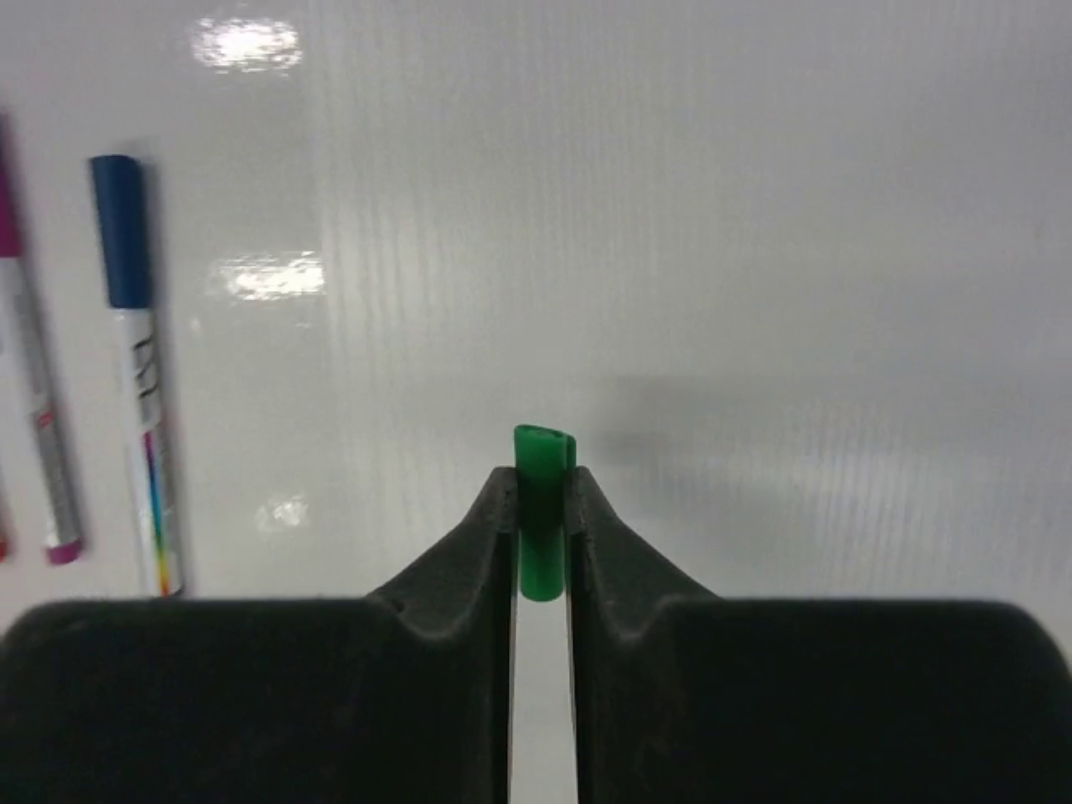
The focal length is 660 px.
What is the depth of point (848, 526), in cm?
18.1
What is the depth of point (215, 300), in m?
0.19
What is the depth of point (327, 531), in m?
0.21
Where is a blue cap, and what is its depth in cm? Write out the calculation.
Pixel: (118, 175)
Opposite edges: (114, 156), (135, 307)
Size in the image = sqrt((135 - 114)**2 + (307 - 156)**2) = 152 px
Physical size ~ 4.1 cm
Depth = focal length * physical size / size in the image = 660 * 4.1 / 152 = 17.8 cm
